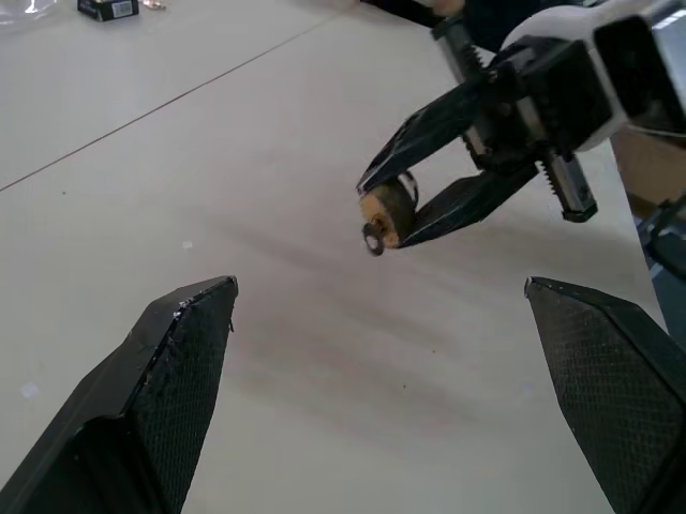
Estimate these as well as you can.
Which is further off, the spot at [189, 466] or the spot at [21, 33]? spot at [21, 33]
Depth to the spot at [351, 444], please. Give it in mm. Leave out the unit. 159
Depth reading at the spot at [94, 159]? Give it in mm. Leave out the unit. 244
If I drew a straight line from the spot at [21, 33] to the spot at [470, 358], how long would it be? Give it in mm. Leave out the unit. 400
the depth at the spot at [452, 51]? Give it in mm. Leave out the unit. 172
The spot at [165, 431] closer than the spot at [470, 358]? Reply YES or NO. YES
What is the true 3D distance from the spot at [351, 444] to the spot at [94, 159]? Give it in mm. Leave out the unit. 214
